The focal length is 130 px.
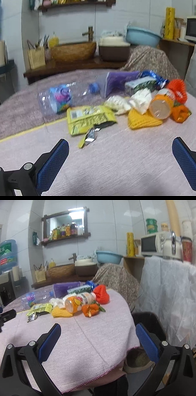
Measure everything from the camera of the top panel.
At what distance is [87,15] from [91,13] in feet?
0.152

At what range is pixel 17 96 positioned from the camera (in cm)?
47.3

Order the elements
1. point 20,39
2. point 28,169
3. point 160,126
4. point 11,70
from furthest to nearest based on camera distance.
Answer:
point 11,70 > point 20,39 > point 160,126 > point 28,169

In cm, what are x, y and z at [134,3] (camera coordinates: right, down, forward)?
(33.7, -102.4, 106.7)

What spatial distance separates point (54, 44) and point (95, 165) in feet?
4.001

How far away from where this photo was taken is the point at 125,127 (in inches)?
11.59

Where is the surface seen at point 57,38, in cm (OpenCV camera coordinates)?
(-43.1, -58.9, 115.5)

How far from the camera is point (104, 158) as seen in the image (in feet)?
0.728

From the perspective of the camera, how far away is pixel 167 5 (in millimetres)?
1064

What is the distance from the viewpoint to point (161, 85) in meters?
0.422

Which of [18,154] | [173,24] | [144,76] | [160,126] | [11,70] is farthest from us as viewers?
[173,24]

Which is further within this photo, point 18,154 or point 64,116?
point 64,116

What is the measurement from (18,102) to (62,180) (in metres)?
0.367

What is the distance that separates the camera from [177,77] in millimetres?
1034

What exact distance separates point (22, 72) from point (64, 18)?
2.194ft

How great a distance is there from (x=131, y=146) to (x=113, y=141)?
41mm

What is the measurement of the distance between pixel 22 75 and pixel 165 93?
103.6cm

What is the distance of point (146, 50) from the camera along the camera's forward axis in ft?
2.896

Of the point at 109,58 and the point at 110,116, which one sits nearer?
the point at 110,116

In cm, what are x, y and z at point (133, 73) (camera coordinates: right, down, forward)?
(12.2, -8.6, 42.9)

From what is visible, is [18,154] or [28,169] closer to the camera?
[28,169]

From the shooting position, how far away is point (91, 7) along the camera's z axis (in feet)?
3.517

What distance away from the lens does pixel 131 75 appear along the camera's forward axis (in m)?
0.426
